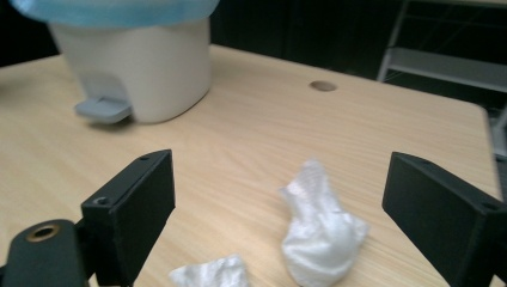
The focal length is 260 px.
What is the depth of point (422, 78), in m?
1.913
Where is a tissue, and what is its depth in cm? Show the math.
Position in the image: (327, 234)
Edges: (282, 252), (340, 207)
Span in the image = √((340 − 282)² + (252 − 207)²) = 73 px
Real span ≈ 5.2 cm
Distance = focal length × real span / span in the image = 260 × 5.2 / 73 = 18.5 cm
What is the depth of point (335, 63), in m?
2.226
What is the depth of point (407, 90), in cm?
47.3
